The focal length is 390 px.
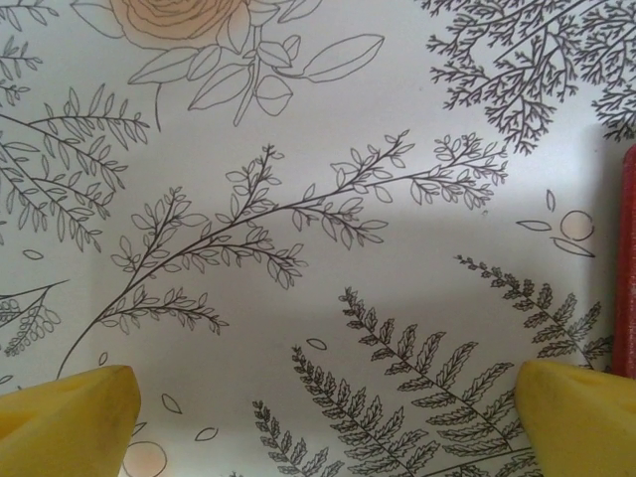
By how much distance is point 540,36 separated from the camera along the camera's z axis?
88 millimetres

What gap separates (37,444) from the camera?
2.47 inches

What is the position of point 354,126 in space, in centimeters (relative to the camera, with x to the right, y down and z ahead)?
(0.8, -2.7, 9.4)

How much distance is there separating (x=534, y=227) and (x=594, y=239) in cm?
1.4

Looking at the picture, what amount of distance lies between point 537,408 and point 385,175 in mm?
63

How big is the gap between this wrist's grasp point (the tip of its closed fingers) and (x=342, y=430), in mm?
16

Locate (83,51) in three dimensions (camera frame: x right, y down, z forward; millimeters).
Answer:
(-61, -49, 99)

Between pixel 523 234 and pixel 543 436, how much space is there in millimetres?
45

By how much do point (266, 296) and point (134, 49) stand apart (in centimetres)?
7.1

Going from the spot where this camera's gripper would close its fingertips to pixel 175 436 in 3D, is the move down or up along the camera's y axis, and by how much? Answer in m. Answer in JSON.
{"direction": "down", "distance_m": 0.019}

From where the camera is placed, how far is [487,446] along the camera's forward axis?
9.5 centimetres

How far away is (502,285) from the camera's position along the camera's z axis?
0.092 meters

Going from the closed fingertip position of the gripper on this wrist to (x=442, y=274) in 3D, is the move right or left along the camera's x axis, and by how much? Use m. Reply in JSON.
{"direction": "right", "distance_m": 0.028}

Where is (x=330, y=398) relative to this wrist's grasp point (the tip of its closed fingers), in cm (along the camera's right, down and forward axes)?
(0.0, 0.6, 0.4)

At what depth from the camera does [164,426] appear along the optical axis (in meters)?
0.103

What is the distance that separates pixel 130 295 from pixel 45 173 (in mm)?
40

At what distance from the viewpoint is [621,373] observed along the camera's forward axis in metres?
0.087

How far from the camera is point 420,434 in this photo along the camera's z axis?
9.6 centimetres

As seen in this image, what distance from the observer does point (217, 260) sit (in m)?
0.099

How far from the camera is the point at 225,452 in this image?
0.333ft

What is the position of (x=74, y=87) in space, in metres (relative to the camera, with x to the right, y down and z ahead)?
(-0.064, -0.039, 0.100)

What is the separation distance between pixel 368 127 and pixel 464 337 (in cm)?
5.6
